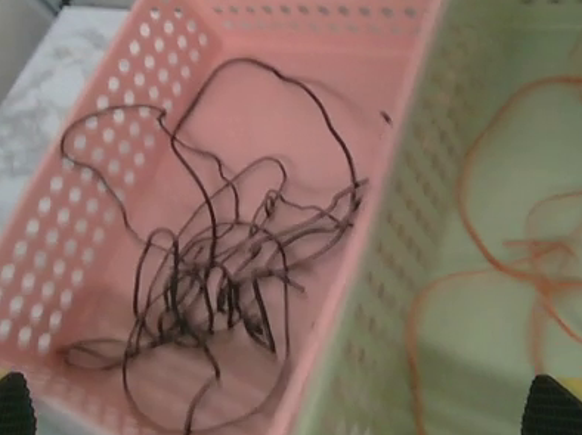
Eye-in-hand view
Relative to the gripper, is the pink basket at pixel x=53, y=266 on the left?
Yep.
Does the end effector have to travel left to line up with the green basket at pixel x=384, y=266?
Nope.
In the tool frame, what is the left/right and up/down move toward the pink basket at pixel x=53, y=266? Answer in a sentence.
It's 14.0 centimeters left and 13.4 centimeters down in the gripper's frame.
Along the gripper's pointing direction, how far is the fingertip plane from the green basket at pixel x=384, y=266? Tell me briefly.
About 14.6 centimeters.
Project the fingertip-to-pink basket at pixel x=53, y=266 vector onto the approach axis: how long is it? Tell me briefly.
Approximately 23.4 centimeters.
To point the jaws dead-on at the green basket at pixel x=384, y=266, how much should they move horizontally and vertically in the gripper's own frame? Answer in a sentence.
Shift 4.6 centimeters right and 7.2 centimeters down.
